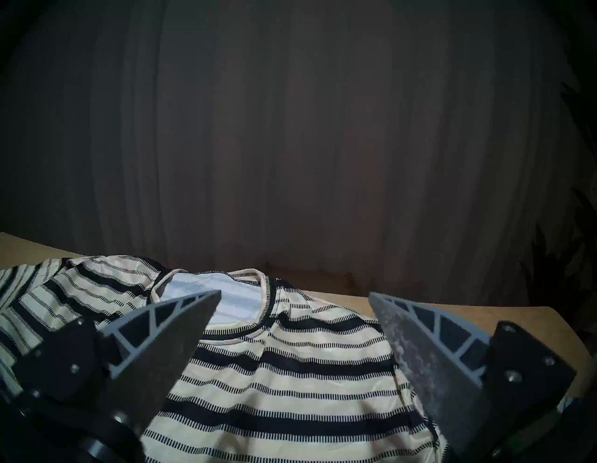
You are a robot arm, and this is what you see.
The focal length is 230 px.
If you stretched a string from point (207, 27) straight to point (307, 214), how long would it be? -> 772 millimetres
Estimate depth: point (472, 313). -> 290 millimetres
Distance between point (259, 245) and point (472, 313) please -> 789 millimetres
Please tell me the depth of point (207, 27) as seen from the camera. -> 670 millimetres
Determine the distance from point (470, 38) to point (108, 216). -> 1629 millimetres
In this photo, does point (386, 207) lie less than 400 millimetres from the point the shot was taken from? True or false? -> false
